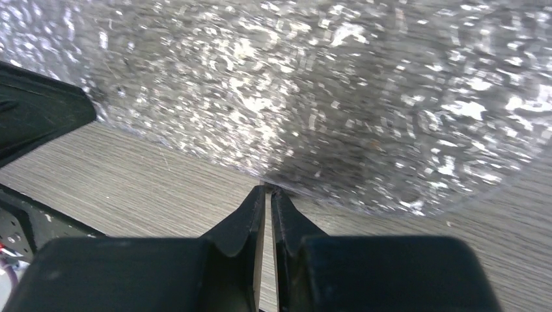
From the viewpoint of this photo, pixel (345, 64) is 109 mm away.
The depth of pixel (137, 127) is 168 mm.
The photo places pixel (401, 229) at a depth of 132 mm.
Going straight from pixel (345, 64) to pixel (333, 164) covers 44 mm.
